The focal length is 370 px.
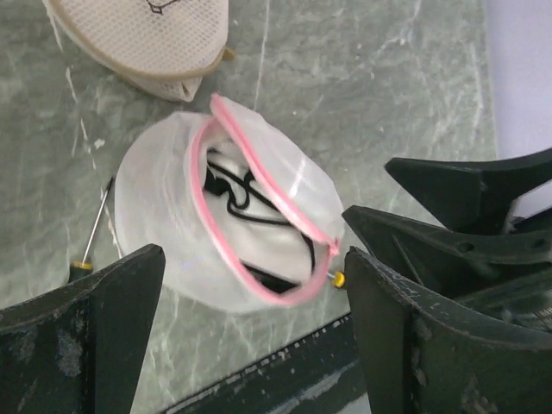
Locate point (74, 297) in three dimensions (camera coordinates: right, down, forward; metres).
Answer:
(-0.049, 0.022, 0.089)

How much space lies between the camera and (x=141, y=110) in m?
0.325

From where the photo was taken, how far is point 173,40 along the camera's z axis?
11.97 inches

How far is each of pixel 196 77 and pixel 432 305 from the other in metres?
0.285

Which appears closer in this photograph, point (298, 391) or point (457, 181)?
point (457, 181)

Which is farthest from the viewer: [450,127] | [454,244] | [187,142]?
[450,127]

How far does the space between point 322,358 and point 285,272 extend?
0.756ft

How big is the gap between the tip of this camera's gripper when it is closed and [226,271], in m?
0.085

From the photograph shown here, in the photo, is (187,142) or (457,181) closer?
(187,142)

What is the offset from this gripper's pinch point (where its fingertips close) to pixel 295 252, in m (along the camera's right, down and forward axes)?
(0.024, 0.015, 0.128)

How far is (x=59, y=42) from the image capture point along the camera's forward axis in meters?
0.289

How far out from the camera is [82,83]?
29.9 centimetres

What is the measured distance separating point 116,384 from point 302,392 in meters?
0.377

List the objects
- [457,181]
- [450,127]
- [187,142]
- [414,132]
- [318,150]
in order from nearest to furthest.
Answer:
[187,142]
[457,181]
[318,150]
[414,132]
[450,127]

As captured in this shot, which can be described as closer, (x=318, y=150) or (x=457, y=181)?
(x=457, y=181)

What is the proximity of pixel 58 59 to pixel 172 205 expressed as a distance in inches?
6.42

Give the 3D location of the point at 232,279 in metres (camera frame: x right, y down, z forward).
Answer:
(-0.027, 0.044, 0.228)

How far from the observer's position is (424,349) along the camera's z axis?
0.243 feet

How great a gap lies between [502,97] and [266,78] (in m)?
0.451

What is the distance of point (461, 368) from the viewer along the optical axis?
6.0 centimetres

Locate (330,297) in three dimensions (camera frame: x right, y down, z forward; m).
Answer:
(0.066, 0.109, 0.450)

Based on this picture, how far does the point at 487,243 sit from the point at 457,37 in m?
0.466

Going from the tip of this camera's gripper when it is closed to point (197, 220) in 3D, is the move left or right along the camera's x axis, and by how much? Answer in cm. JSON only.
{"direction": "left", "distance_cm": 3.8}

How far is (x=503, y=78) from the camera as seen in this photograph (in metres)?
0.615

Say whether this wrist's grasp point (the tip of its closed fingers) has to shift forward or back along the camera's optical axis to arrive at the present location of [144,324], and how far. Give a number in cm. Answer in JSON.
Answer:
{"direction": "back", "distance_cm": 2.3}

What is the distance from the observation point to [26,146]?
28.2cm

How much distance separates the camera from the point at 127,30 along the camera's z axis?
0.935ft
